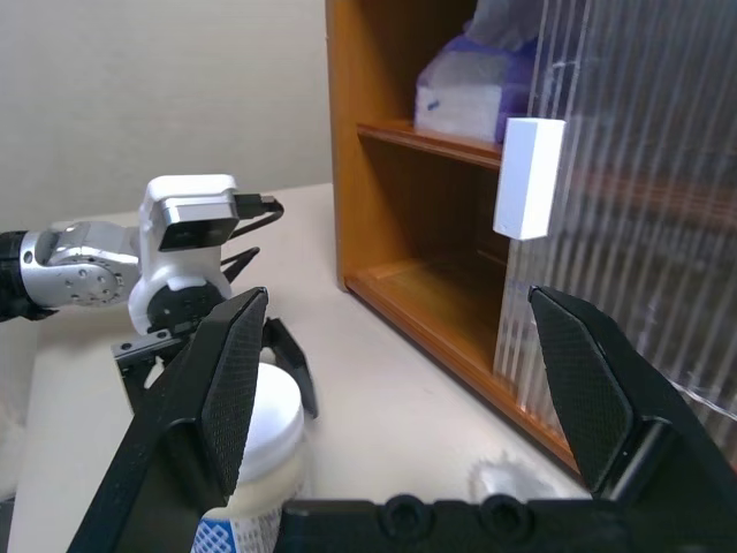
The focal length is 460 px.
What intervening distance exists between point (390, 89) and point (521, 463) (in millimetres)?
278

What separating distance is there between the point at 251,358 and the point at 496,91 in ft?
0.755

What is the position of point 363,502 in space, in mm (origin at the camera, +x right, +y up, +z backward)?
(0, -32, -63)

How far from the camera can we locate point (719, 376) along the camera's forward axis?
168 mm

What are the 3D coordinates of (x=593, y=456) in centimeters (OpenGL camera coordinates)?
(3.9, -3.1, -7.7)

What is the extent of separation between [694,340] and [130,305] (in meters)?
0.287

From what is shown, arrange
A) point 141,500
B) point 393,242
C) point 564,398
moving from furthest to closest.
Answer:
point 393,242, point 564,398, point 141,500

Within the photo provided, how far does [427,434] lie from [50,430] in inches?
9.10

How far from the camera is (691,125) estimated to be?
0.156 m

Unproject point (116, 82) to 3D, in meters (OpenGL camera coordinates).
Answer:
(-0.438, 0.345, -0.800)

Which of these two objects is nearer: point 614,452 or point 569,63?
point 614,452

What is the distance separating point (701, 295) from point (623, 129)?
0.069 metres

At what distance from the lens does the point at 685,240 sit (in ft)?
0.543

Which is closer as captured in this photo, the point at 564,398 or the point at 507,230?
the point at 564,398

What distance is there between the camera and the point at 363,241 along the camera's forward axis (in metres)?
0.399

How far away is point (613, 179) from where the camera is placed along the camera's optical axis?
18.2 cm

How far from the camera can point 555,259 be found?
0.703 ft

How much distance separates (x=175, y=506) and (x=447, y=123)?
280 millimetres

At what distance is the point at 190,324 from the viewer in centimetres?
24.9

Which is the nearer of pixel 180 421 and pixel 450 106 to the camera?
pixel 180 421

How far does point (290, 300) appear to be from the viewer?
1.357 feet

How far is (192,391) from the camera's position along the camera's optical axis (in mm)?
71

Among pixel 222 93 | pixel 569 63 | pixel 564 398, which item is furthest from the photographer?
pixel 222 93
